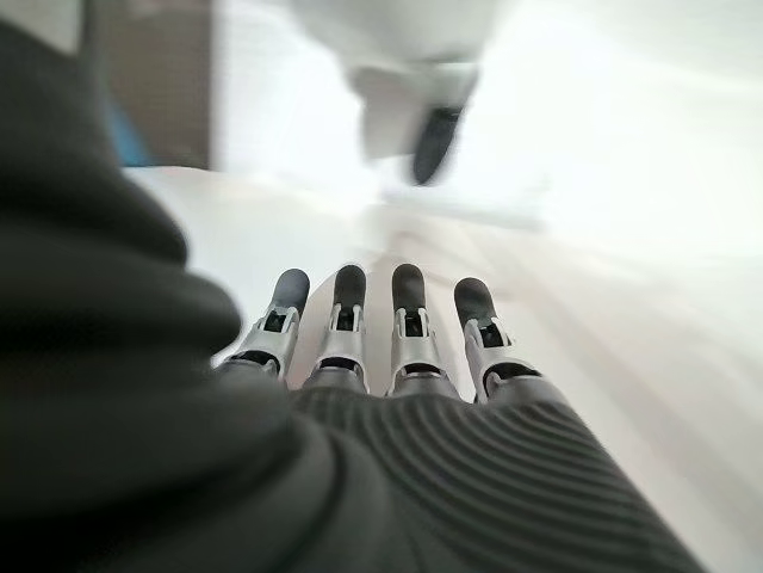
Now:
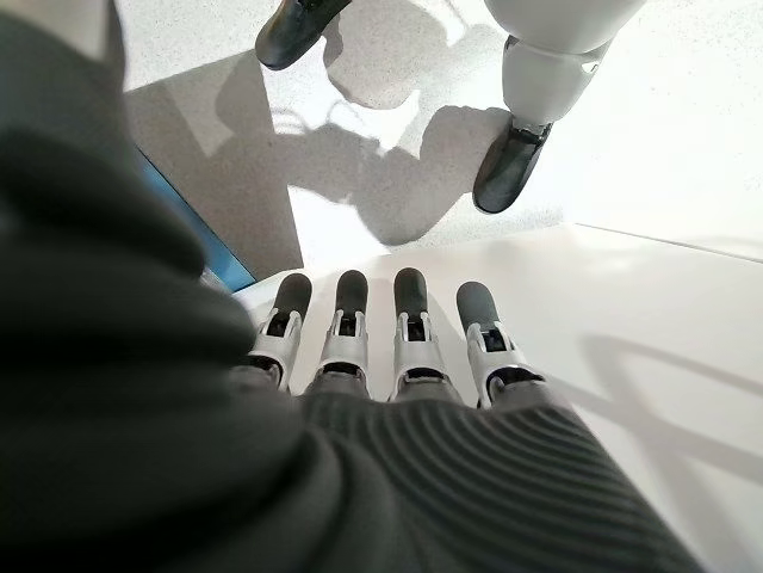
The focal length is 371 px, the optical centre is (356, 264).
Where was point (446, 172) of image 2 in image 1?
[376, 130]
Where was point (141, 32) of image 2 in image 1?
out of view
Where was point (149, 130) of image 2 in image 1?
out of view
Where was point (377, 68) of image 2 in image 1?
out of view
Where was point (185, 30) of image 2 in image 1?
out of view
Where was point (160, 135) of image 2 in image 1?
out of view
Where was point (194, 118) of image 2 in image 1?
out of view
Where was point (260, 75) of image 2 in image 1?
out of view
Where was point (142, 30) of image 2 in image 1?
out of view
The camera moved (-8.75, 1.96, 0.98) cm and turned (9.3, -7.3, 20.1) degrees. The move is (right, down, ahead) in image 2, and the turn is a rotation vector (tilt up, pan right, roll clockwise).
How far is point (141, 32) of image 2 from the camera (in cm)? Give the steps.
In image 1: out of view, so can't triangulate
Depth ≈ 53.6 cm
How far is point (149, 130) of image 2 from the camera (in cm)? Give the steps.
In image 1: out of view, so can't triangulate
Depth ≈ 59.0 cm
